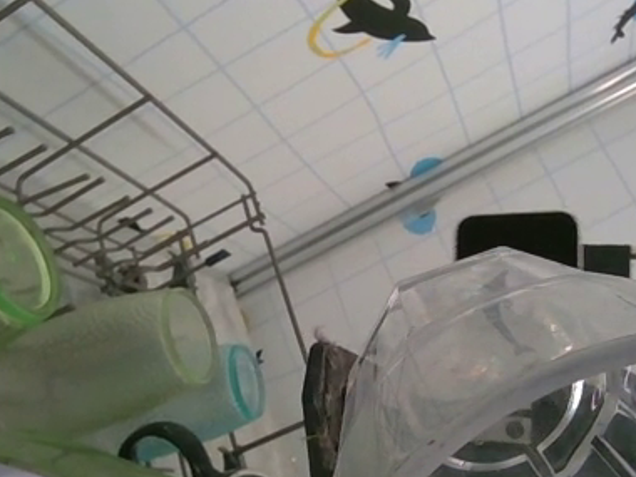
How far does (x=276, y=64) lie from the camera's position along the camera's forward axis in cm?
62.1

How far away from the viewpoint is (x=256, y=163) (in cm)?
74.6

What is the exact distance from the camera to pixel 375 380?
109 mm

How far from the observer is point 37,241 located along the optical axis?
0.321 meters

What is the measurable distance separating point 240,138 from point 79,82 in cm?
18.5

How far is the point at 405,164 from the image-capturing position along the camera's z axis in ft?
2.857

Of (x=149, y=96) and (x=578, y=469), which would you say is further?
(x=149, y=96)

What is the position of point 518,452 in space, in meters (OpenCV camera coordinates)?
(0.047, 0.050, 0.149)

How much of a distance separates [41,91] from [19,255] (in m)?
0.279

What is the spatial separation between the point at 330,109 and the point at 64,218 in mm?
294

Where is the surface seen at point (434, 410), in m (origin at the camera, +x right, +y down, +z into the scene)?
(0.014, 0.021, 0.079)

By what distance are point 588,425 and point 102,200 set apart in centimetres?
59.0

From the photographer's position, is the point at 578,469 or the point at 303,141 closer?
the point at 578,469

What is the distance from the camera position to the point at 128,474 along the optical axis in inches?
11.89

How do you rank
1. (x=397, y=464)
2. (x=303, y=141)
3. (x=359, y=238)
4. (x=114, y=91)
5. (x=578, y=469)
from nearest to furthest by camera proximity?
(x=397, y=464), (x=578, y=469), (x=114, y=91), (x=303, y=141), (x=359, y=238)

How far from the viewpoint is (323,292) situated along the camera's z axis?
0.936 meters

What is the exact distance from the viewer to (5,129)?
1.803 feet
